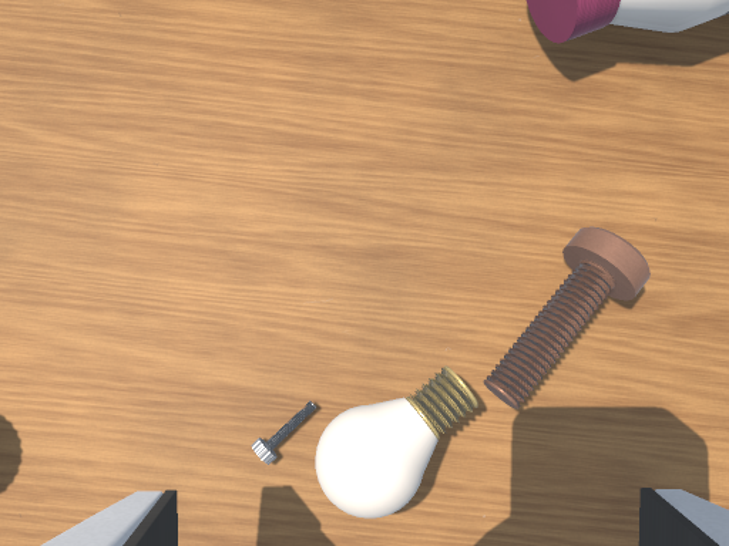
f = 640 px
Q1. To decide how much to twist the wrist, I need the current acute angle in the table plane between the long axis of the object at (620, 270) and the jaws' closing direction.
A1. Approx. 49 degrees

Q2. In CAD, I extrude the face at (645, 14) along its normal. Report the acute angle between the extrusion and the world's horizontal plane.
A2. Approx. 1 degree

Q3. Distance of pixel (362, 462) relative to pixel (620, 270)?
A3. Approx. 82 mm

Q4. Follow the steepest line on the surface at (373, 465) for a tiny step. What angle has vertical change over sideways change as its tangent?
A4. Approx. 3 degrees

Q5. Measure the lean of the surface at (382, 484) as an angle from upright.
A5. Approx. 69 degrees

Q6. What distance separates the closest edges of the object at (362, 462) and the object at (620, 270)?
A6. Approx. 6 mm

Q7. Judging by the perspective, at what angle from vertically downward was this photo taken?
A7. Approx. 10 degrees

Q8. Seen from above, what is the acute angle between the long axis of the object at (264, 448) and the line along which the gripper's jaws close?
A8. Approx. 43 degrees

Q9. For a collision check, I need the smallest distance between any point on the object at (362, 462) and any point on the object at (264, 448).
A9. Approx. 8 mm

